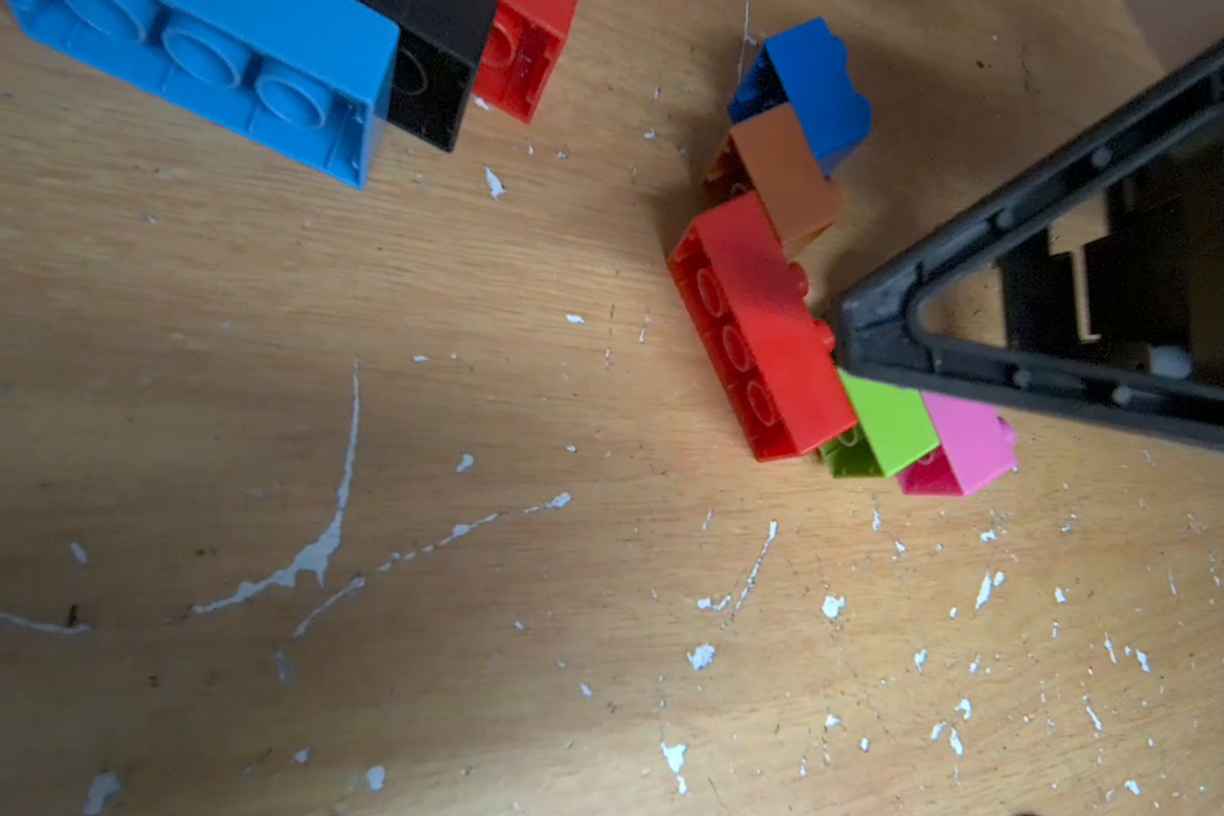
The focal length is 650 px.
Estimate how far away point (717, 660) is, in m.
0.186
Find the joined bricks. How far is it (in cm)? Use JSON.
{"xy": [759, 341], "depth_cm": 17.6}
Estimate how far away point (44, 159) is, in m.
0.129
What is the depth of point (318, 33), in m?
0.127
